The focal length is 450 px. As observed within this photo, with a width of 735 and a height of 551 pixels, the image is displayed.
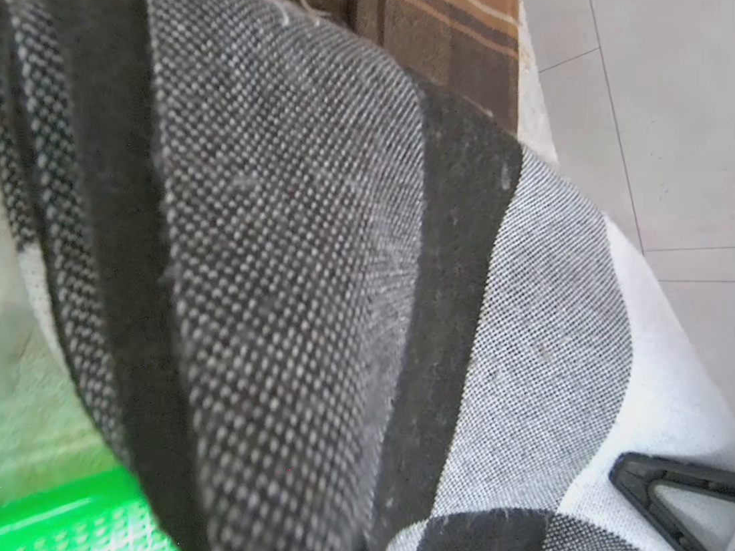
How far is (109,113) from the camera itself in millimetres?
64

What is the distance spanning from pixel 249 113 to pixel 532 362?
144 mm

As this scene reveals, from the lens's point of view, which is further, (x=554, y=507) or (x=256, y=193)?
(x=554, y=507)

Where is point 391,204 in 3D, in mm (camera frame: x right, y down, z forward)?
(5, -15, 99)

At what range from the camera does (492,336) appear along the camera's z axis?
166 mm

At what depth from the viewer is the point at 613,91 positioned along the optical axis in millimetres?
587

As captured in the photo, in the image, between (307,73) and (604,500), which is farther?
(604,500)

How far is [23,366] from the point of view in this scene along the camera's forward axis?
25.4 cm

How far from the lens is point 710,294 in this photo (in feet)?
2.03

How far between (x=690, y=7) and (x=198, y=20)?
617mm

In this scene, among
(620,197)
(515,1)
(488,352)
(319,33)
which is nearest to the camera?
(319,33)

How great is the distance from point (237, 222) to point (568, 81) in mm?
654

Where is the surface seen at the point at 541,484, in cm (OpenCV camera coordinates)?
(6.8, 7.8, 20.0)

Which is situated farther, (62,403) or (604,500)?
(62,403)

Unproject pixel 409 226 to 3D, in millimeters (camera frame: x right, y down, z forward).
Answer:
(9, -11, 110)

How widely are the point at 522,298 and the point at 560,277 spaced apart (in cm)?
1.8

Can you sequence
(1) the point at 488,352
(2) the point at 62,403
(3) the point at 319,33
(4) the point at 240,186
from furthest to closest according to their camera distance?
(2) the point at 62,403 → (1) the point at 488,352 → (3) the point at 319,33 → (4) the point at 240,186

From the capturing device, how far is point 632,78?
57.0 centimetres

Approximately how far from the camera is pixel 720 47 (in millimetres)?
509

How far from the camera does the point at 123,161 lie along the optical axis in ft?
0.21

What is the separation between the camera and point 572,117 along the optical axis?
626 mm

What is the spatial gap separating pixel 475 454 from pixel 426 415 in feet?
0.13

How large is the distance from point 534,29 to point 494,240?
56.5 centimetres
